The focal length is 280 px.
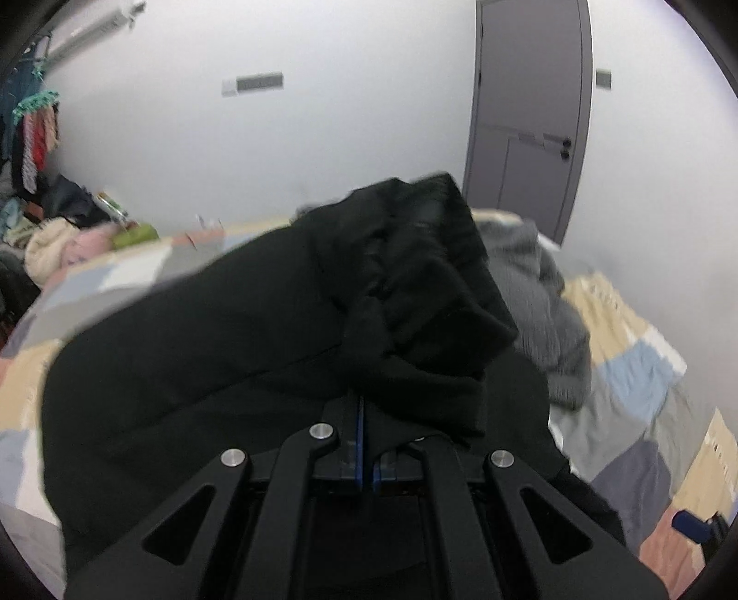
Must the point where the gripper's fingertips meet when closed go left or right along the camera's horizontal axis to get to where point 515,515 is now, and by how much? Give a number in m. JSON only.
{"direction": "right", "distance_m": 0.034}

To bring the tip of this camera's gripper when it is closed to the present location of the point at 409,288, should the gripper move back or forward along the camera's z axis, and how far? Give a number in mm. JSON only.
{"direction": "back", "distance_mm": 34}

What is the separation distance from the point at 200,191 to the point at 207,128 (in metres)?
0.380

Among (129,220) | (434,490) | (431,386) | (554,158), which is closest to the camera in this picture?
(434,490)

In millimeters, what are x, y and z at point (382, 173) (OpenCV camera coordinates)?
(102, -820, 1653)

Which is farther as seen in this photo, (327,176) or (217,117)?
(327,176)

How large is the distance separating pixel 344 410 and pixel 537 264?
48.4cm

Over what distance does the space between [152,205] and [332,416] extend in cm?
183.4

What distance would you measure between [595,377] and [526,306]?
197mm

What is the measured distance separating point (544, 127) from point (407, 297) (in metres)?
1.603

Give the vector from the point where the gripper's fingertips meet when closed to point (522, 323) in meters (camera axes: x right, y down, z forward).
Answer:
(0.204, -0.009, 0.200)

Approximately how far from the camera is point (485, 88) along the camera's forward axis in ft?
4.362

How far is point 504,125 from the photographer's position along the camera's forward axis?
1.298 meters

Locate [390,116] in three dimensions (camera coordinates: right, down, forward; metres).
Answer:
(0.150, -1.130, 1.437)

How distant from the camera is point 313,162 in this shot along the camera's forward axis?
4.889ft

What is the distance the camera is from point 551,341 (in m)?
0.314

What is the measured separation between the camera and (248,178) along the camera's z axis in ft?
4.647

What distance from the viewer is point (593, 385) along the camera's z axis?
327 millimetres

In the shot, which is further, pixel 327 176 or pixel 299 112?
pixel 327 176

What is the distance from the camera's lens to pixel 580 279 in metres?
0.576

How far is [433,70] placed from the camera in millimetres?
1288

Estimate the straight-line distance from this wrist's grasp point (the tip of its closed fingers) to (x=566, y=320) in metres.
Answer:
0.340

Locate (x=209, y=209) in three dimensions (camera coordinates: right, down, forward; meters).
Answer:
(-0.927, -0.560, 1.434)

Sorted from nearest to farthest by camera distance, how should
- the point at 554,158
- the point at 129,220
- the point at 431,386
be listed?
the point at 431,386 → the point at 554,158 → the point at 129,220

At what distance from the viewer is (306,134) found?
1.371 meters

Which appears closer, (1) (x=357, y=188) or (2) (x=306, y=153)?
(2) (x=306, y=153)

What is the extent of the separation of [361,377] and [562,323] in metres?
0.355
